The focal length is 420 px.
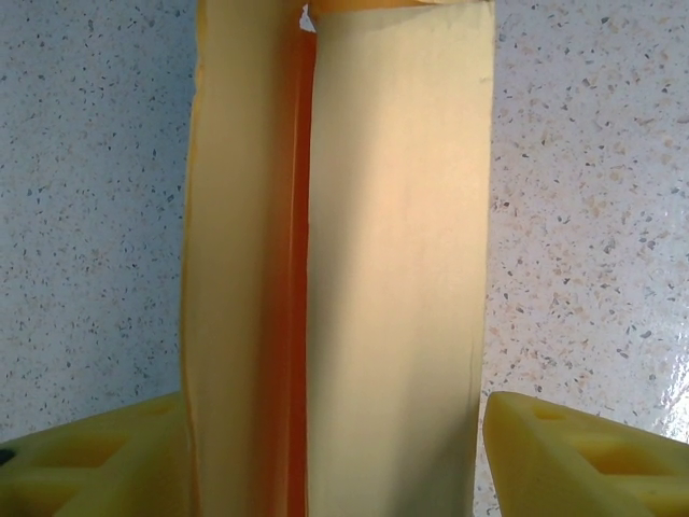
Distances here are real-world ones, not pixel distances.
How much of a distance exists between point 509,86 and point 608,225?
7.2 cm

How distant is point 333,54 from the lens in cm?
9.1

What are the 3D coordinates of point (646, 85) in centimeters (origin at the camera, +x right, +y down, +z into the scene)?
(12.2, -7.0, 16.7)

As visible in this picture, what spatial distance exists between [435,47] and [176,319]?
0.196 metres

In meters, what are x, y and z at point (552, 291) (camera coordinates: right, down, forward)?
(0.088, 0.014, 0.177)

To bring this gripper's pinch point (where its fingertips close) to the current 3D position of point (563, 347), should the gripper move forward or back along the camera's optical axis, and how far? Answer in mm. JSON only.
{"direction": "forward", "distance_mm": 82}

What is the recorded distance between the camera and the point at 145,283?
23.5 cm

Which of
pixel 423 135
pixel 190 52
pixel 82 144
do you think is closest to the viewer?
pixel 423 135

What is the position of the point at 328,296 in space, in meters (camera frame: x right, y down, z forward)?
(-0.003, 0.008, 0.086)

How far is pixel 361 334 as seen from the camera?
0.085 meters

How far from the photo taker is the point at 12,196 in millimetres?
265

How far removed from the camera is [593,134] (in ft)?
0.566

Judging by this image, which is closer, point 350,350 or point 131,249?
point 350,350

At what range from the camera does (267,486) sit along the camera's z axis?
8.2cm

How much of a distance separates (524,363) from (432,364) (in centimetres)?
11.4

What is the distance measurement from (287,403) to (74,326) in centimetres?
22.2

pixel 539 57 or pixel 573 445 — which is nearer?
pixel 573 445

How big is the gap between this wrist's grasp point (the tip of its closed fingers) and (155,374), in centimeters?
17.9

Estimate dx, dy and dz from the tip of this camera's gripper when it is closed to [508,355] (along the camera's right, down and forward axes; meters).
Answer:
(0.070, 0.008, 0.088)

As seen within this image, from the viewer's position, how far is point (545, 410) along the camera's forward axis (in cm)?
7.9

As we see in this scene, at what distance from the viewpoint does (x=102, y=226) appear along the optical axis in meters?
0.244

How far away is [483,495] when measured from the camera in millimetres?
184

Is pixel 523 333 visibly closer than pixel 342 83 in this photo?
No

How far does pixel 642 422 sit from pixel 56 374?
30.8 cm

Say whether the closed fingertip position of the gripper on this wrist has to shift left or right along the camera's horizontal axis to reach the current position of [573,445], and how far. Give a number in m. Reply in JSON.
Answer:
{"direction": "right", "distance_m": 0.036}

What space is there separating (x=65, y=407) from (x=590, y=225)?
301 mm

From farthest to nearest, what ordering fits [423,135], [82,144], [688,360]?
[82,144] → [688,360] → [423,135]
